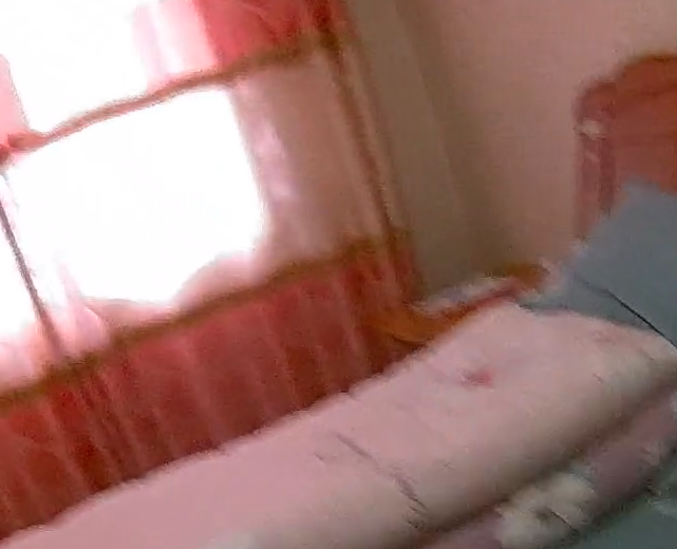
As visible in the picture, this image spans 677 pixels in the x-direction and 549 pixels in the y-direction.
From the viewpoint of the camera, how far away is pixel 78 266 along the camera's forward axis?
2.24 metres

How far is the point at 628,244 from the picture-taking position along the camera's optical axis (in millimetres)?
1333

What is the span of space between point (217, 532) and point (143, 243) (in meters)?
1.45

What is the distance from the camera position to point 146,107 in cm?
228.6

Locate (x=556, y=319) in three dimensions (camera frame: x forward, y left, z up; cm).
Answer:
(131.8, -37.4, -6.8)

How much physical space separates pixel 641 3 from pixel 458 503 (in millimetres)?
1161

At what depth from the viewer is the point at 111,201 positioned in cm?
226.5

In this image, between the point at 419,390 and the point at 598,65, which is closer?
the point at 419,390

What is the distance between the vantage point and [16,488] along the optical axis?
217.1cm

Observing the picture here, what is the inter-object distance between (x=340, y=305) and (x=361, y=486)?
1.46m

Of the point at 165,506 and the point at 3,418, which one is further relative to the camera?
the point at 3,418

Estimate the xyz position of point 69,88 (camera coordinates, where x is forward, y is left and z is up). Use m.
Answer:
(2.204, 0.784, 0.585)

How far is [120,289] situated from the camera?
7.490 ft

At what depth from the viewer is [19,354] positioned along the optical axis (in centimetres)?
217.6

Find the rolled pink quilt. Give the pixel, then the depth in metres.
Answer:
(334, 471), 1.056 metres

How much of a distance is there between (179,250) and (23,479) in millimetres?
839

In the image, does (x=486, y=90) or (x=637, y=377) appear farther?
(x=486, y=90)

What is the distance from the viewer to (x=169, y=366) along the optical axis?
7.585 feet
